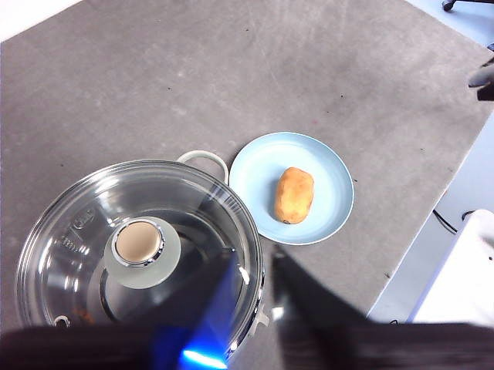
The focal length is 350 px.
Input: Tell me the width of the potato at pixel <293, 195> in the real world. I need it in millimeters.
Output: 57
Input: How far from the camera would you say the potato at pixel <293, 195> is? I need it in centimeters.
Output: 51.1
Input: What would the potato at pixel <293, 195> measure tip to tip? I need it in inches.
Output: 3.4
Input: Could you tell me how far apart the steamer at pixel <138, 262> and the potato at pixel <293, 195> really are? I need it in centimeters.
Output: 26.1
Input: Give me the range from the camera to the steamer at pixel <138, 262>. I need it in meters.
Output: 0.313
